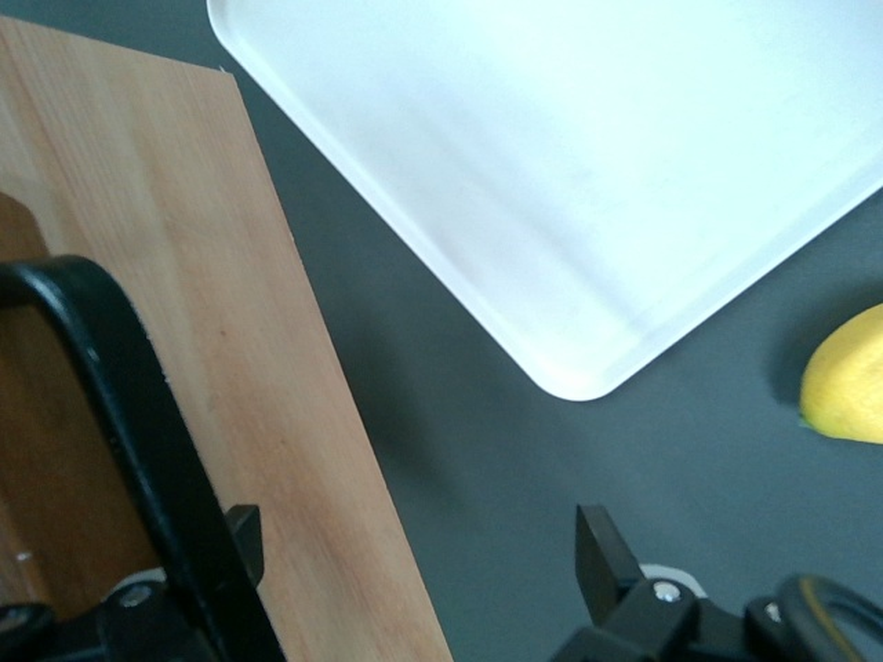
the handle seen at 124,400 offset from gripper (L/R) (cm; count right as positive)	-5.0
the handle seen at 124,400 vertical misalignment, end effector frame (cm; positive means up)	4.7
